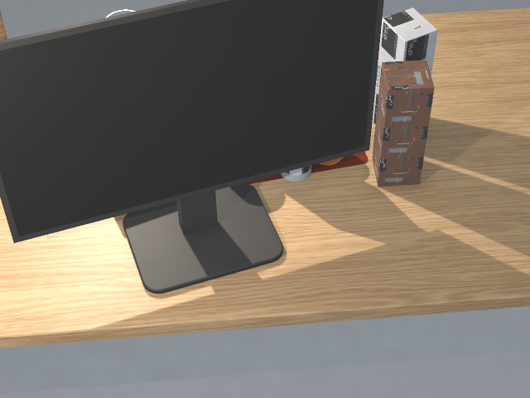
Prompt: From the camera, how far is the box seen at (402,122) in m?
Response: 1.49 m.

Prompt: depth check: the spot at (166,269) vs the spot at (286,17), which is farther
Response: The spot at (166,269).

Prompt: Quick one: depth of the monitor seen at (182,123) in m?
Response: 1.33 m.

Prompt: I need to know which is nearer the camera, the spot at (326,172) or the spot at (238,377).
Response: The spot at (326,172).

